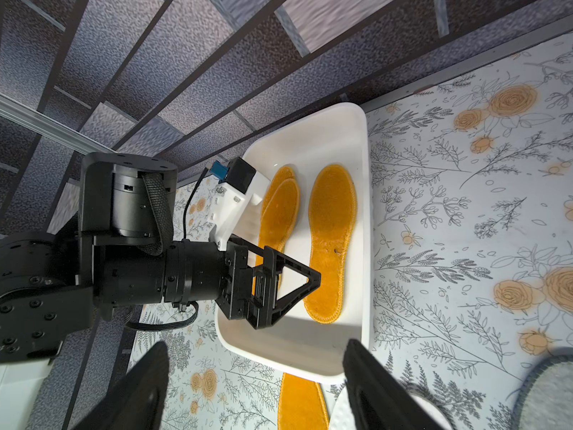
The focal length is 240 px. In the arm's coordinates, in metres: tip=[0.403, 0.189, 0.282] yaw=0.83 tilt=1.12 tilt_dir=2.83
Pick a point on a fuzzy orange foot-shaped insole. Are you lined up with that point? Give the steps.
Fuzzy orange foot-shaped insole: pixel (333, 205)
Spot straight below the gripper: (409, 357)
Error right in the image ≈ -0.051 m
Error up in the image ≈ 0.198 m
Image right, in the arm's axes = (cos(yaw), sin(yaw)) = (cos(0.83), sin(0.83)) = (0.675, 0.738)
Image up, in the arm's axes = (-sin(yaw), cos(yaw)) = (-0.738, 0.675)
Move = error right × image right + error up × image up = -0.051 × (0.675, 0.738) + 0.198 × (-0.738, 0.675) = (-0.181, 0.096) m
Goal = tip + move = (0.403, 0.189) + (-0.181, 0.096) = (0.222, 0.285) m
Length of the move = √((-0.181)² + 0.096²) = 0.205 m
Lined up (within 0.02 m)? 0.205 ≥ 0.02, so no
